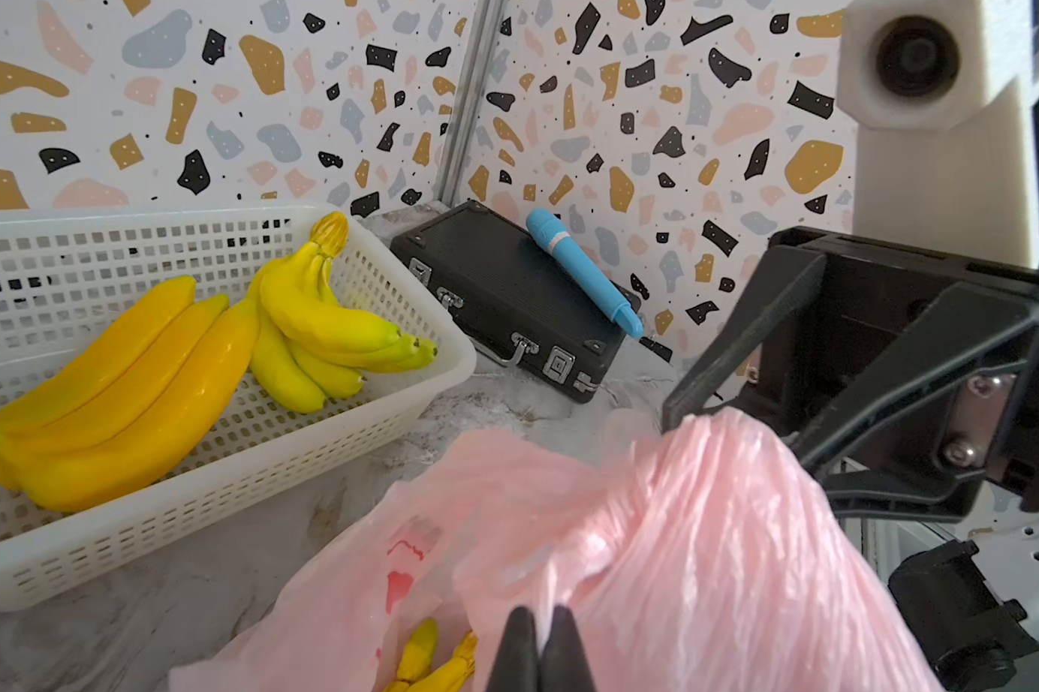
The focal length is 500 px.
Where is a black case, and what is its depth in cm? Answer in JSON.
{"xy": [505, 292], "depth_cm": 59.4}
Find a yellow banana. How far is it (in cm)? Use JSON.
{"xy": [130, 335], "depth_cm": 37.4}
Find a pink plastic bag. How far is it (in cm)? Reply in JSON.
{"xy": [756, 660], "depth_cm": 9.4}
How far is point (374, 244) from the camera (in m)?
0.491
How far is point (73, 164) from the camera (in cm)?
42.7
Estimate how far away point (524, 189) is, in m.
0.823
